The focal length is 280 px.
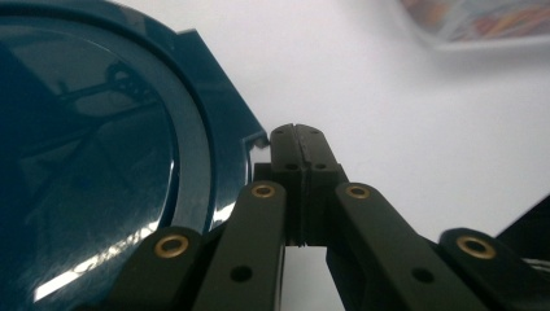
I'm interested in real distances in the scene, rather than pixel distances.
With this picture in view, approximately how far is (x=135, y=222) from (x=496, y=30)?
0.919 ft

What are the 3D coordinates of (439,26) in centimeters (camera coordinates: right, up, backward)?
(12.4, 9.8, -21.1)

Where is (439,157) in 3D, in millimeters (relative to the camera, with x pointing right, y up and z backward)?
(102, -1, -174)

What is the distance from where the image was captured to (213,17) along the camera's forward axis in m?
0.200

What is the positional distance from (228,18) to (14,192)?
0.530ft

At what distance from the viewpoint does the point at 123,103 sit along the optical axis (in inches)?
5.76

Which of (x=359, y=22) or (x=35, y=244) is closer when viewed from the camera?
(x=35, y=244)

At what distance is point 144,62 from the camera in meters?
0.165

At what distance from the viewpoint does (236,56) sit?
18.7 cm

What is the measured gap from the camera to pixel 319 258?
137 mm

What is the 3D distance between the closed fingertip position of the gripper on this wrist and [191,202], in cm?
5.1

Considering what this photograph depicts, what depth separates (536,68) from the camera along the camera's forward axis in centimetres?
22.9

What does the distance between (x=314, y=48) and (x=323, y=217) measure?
5.85 inches

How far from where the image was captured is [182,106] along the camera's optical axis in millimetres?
155

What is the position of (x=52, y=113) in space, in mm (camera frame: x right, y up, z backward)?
(-107, 20, -134)

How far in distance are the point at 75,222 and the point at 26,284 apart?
0.075ft

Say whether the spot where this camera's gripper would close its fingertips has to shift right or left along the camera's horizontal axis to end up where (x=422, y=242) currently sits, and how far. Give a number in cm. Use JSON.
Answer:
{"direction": "right", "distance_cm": 2.1}

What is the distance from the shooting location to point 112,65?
15.9cm

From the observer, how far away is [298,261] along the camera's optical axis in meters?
0.135

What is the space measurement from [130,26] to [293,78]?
105 mm

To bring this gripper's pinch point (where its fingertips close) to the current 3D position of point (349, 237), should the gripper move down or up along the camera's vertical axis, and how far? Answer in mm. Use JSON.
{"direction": "down", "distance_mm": 18}

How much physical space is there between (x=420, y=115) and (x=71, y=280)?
0.203 metres

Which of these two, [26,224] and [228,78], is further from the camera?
[228,78]

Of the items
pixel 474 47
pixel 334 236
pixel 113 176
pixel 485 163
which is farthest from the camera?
pixel 474 47

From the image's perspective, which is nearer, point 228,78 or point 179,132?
point 179,132

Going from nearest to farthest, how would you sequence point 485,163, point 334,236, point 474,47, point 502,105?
point 334,236
point 485,163
point 502,105
point 474,47

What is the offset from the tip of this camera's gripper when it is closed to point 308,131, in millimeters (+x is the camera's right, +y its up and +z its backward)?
(5, 13, -13)
